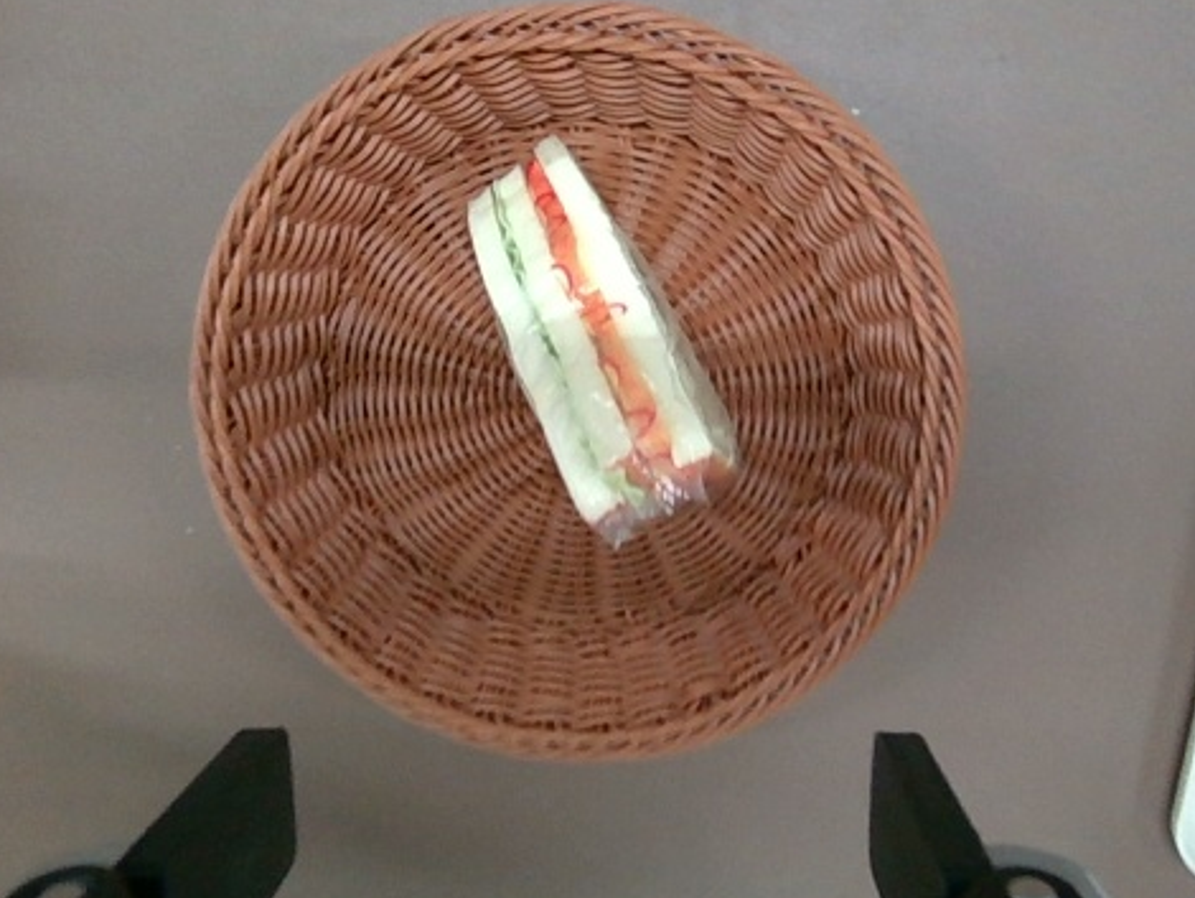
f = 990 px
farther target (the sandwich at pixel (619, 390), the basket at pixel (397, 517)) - The basket
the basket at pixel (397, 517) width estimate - 11.3 in
